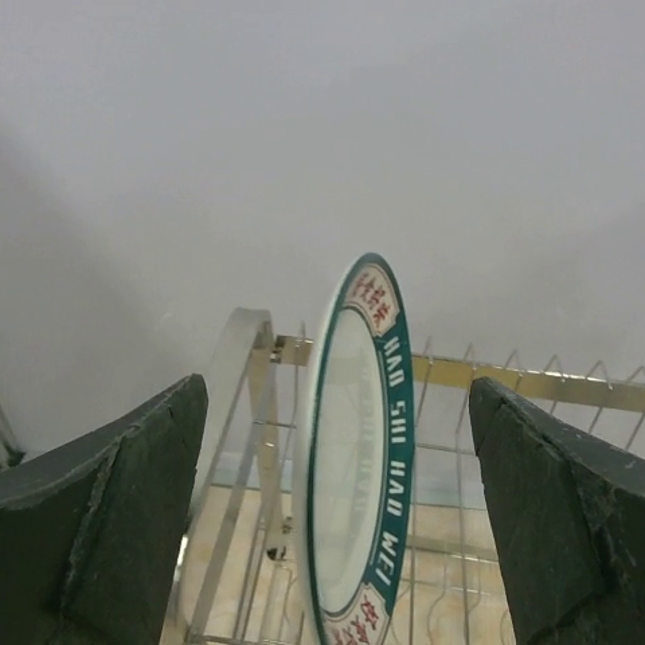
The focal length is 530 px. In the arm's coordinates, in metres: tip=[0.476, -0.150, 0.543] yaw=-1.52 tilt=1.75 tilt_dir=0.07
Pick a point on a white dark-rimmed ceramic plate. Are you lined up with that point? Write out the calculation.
White dark-rimmed ceramic plate: pixel (372, 379)
Where the gripper would land, going straight down: (314, 596)
Error right in the picture ≈ 0.029 m
Error up in the picture ≈ 0.124 m
Picture right, in the arm's axes = (cos(yaw), sin(yaw)) = (cos(-1.52), sin(-1.52)) = (0.051, -0.999)
Picture up, in the arm's axes = (-sin(yaw), cos(yaw)) = (0.999, 0.051)
Move = error right × picture right + error up × picture up = 0.029 × (0.051, -0.999) + 0.124 × (0.999, 0.051) = (0.125, -0.023) m
Target = tip + move = (0.476, -0.150) + (0.125, -0.023) = (0.601, -0.173) m
Distance to move = √(0.125² + (-0.023)²) = 0.127 m
Lined up (within 0.02 m)? 0.127 ≥ 0.02, so no
